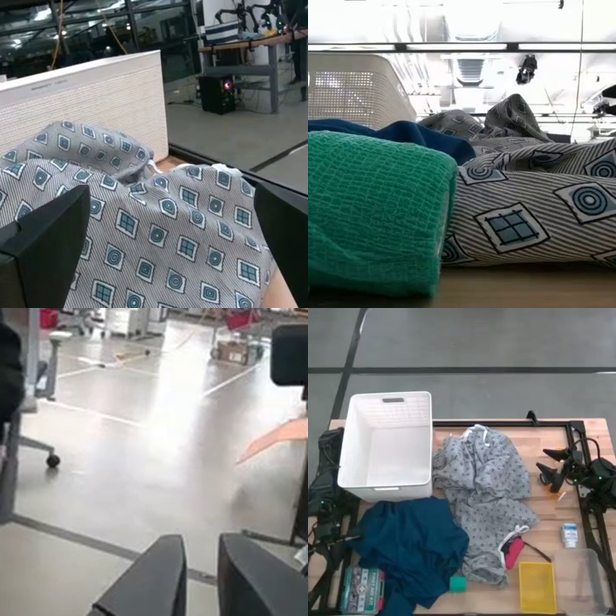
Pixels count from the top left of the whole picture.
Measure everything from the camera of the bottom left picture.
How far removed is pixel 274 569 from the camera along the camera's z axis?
0.287ft

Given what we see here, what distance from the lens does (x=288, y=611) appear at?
0.074 meters

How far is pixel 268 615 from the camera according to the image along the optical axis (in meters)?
0.075

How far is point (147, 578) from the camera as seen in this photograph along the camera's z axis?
8.4 cm

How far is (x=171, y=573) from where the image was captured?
0.086m
